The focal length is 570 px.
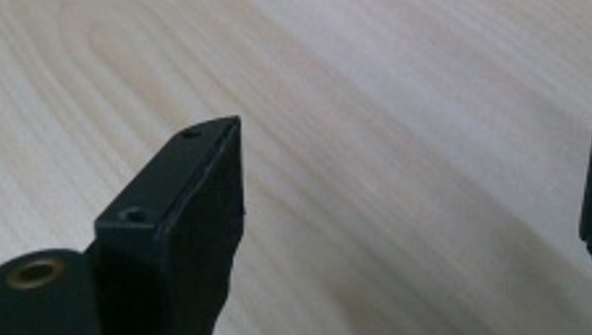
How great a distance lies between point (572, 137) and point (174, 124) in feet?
0.320

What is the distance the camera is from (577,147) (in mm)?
125

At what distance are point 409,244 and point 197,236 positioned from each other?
62 millimetres

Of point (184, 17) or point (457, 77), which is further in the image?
point (184, 17)

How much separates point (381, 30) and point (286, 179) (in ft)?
0.152

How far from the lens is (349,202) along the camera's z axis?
132 millimetres

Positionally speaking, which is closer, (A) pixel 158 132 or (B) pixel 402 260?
(B) pixel 402 260

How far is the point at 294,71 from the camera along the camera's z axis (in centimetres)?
14.7

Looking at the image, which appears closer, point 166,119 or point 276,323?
point 276,323

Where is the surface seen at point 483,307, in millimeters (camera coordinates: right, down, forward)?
(39, 29, 119)

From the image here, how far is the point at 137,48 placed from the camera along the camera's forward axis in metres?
0.160

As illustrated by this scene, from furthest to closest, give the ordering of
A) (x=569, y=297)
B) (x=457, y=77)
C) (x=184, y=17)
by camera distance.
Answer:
(x=184, y=17)
(x=457, y=77)
(x=569, y=297)

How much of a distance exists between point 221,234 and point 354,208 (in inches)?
1.98

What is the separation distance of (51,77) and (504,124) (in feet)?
0.398

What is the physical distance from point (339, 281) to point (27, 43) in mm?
113

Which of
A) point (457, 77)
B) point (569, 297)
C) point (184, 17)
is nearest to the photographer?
point (569, 297)

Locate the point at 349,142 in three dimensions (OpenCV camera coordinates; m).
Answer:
(0.013, -0.006, 0.137)

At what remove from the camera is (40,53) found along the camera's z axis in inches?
6.53

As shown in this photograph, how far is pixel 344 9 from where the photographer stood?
0.150 m

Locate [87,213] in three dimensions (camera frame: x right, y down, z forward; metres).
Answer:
(-0.050, 0.011, 0.146)

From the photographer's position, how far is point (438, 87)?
0.449 ft

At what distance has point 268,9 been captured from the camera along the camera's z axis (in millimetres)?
155

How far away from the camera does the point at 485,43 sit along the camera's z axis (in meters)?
0.138
